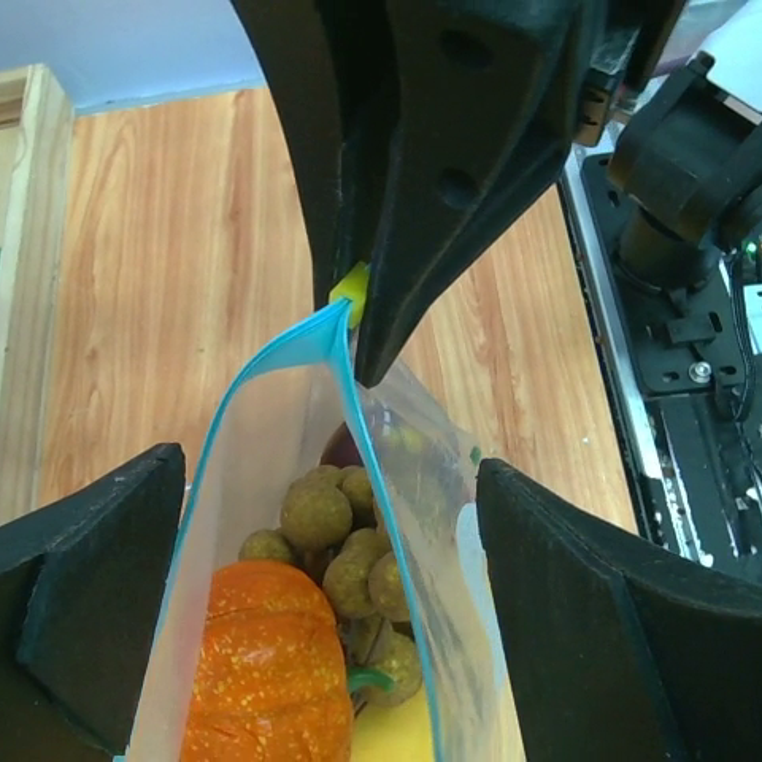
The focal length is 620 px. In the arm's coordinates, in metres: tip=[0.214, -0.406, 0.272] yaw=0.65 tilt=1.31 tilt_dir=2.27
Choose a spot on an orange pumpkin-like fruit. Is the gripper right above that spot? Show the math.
Orange pumpkin-like fruit: at (269, 702)
Spot straight below the gripper: (366, 525)
Offset right in the picture ~ -0.022 m
Offset up in the picture ~ -0.054 m
Picture right, in the arm's axes = (cos(yaw), sin(yaw)) = (cos(0.65), sin(0.65)) = (0.796, 0.605)
Picture up, in the arm's axes = (-sin(yaw), cos(yaw)) = (-0.605, 0.796)
Move = offset right * picture right + offset up * picture up = -0.022 * (0.796, 0.605) + (-0.054) * (-0.605, 0.796) = (0.015, -0.056) m
New position = tip + move = (0.214, -0.406) + (0.015, -0.056) = (0.229, -0.462) m
Length of the move = sqrt(0.015**2 + (-0.056)**2) = 0.058 m
Lined up (within 0.02 m)? 0.058 >= 0.02, so no
